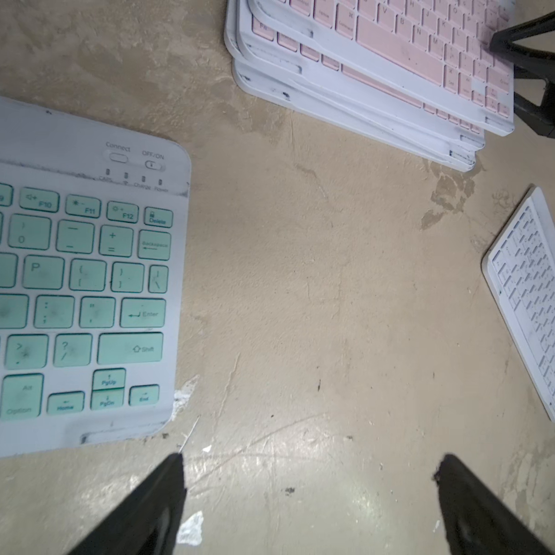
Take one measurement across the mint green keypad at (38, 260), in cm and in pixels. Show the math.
Actual span ~ 14.8 cm
Edges: (38, 107), (38, 451)
Span in the image = 451 - 107 = 344 px
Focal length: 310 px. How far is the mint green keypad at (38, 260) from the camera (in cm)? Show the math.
Distance = focal length * actual span / span in the image = 310 * 14.8 / 344 = 13.3 cm
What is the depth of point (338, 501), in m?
0.233
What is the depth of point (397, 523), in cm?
26.2
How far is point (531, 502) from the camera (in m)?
0.370
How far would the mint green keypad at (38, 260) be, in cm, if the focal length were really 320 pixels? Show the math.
Distance = focal length * actual span / span in the image = 320 * 14.8 / 344 = 13.8 cm
